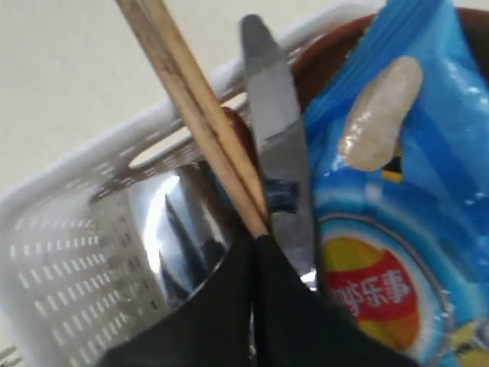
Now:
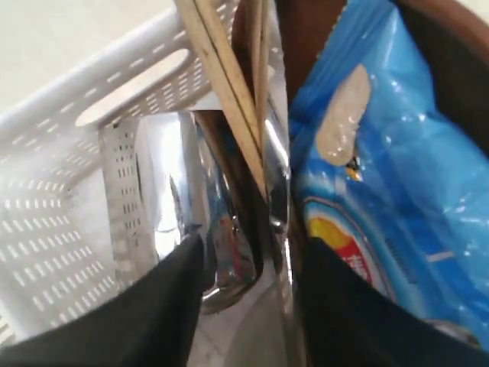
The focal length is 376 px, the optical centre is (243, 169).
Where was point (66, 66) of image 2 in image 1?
[116, 97]
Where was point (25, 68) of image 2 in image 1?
[75, 97]
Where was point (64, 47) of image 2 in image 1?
[115, 77]
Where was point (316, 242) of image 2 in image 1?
on the gripper
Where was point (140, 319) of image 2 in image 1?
on the gripper
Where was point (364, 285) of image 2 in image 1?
on the gripper
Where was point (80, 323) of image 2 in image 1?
on the gripper
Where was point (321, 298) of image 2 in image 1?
on the gripper
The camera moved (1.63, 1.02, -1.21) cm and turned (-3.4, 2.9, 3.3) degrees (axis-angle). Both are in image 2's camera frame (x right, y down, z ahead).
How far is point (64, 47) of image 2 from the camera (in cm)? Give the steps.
In image 1: (115, 77)
Lens distortion: small
Without the rotation = (115, 77) rotated by (3.4, -2.9, -3.3) degrees = (85, 59)
Disparity in x = 85 − 64 = 21 px
Pixels from centre = 85 − 243 = -158 px
Depth = (focal length × move right − pixels from centre × move ahead) ÷ disparity = (376 × 1.63 − (-158) × (-1.21)) ÷ 21 = (612.88 − 191.18) ÷ 21 = 421.7 ÷ 21 = 20.1 cm
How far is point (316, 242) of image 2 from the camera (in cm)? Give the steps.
In image 1: it moves with the camera, so can't triangulate
Depth by eye ≈ 11.2 cm
